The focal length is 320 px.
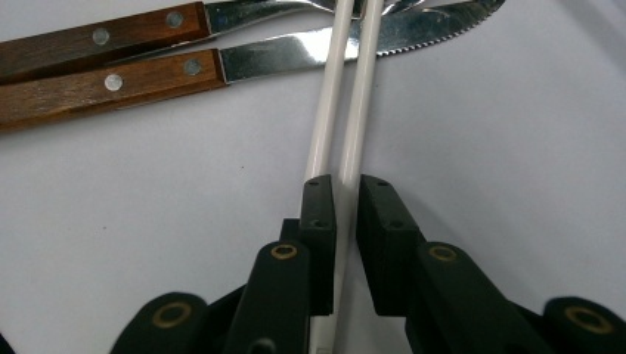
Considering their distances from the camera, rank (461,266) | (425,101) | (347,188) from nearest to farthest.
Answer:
(461,266)
(347,188)
(425,101)

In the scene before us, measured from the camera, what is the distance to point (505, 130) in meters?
0.112

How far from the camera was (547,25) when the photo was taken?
115mm

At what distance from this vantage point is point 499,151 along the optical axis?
11.1 cm

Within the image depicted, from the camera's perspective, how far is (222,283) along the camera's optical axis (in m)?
0.111

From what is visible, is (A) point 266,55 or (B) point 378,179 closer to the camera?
(B) point 378,179

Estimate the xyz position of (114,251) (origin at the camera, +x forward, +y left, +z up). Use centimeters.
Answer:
(11.3, 7.0, -2.6)

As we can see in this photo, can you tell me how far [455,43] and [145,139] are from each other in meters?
0.118

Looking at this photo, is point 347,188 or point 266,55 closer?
point 347,188

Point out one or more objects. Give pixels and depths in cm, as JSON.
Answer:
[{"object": "knife", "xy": [222, 70], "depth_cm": 11.3}]

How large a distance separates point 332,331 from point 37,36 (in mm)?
143

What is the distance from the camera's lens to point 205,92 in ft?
0.387

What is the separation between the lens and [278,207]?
0.369ft

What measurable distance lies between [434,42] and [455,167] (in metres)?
0.046

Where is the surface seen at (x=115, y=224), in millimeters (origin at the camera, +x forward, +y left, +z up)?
(114, 70, -17)

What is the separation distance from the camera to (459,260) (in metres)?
0.063

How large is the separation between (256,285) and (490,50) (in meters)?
0.114

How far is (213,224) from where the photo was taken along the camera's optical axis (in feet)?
0.369
